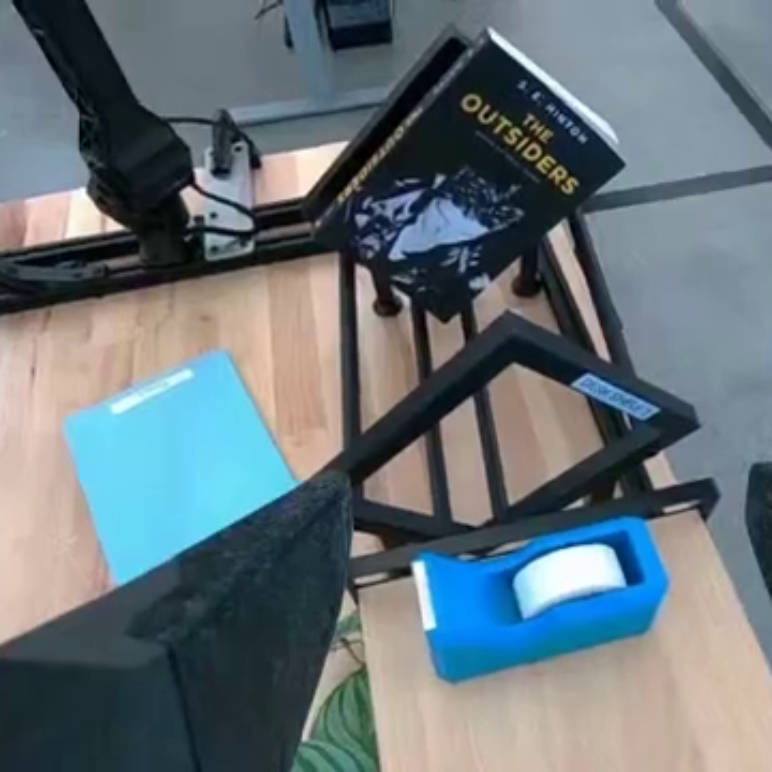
For the gripper to line up with the blue tape dispenser, what vertical move in the end effector's frame is needed in centimetres? No need to be exact. Format: JSON Use signs: + is up.
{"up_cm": -16}
Is the black book rightward of where the gripper currently is? Format: JSON
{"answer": false}
Report the distance the black book lies ahead of the fingertips along the gripper's heading. I need it in centimetres. No need to be exact. Format: JSON
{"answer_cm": 44}
Project the fingertip-to-blue tape dispenser vector onto the approach axis: how long is it in centimetres? No need to be exact. Format: JSON
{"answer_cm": 18}
